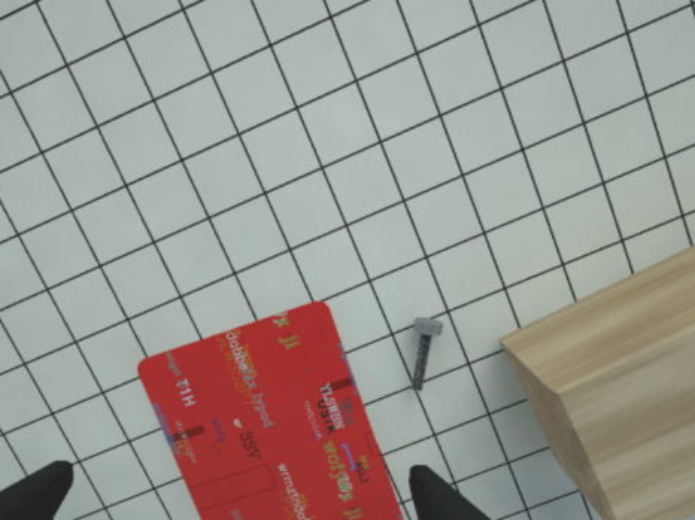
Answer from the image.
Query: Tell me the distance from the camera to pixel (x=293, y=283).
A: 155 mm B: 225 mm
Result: A: 155 mm
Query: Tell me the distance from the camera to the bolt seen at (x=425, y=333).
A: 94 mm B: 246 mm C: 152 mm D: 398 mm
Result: C: 152 mm
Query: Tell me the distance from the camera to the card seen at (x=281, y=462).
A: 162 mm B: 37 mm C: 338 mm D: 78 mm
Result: A: 162 mm
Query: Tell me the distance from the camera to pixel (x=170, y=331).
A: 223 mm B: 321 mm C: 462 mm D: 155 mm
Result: D: 155 mm
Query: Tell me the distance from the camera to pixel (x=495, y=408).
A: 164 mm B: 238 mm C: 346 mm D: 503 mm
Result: A: 164 mm
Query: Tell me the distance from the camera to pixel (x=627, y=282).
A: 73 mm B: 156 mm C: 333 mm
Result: B: 156 mm
